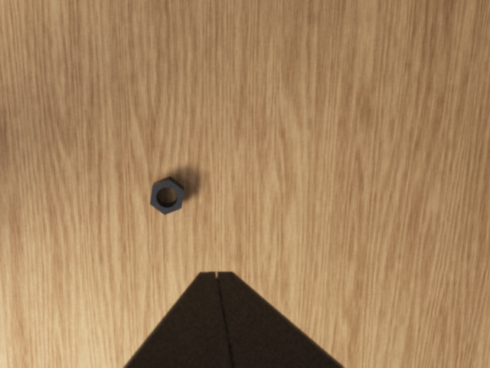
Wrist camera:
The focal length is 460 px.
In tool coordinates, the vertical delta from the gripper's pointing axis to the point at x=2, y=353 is 170 mm down.
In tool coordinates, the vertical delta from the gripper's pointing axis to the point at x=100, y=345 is 164 mm down.
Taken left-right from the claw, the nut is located 30 mm left.
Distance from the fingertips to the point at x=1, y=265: 292 mm.
